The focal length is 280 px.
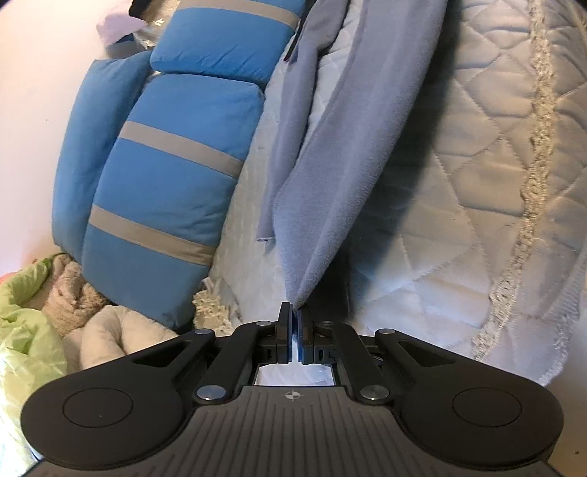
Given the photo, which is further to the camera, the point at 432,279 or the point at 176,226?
the point at 176,226

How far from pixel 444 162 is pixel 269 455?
0.195 meters

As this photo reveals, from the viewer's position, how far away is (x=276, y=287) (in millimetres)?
368

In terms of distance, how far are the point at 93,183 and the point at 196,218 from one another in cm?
34.3

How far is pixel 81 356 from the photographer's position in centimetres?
39.6

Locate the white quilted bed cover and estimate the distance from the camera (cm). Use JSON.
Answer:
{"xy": [461, 182], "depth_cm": 15.7}

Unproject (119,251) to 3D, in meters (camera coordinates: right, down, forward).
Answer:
(-0.385, 0.026, 0.528)

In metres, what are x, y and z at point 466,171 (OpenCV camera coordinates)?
(0.115, -0.046, 0.155)

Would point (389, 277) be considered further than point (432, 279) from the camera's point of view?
Yes

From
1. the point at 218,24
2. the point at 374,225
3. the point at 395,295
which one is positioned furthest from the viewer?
the point at 218,24

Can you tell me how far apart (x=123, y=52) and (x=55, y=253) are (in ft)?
2.401

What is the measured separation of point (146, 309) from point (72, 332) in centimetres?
21.7

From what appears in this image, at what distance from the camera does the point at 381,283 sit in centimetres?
20.7

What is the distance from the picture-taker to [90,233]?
53.5 centimetres

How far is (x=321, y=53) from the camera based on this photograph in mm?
350

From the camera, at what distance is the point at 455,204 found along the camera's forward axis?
0.526 ft

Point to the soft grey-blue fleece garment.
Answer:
(331, 175)

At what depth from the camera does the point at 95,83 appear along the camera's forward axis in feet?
1.772

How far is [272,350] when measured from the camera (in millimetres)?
99
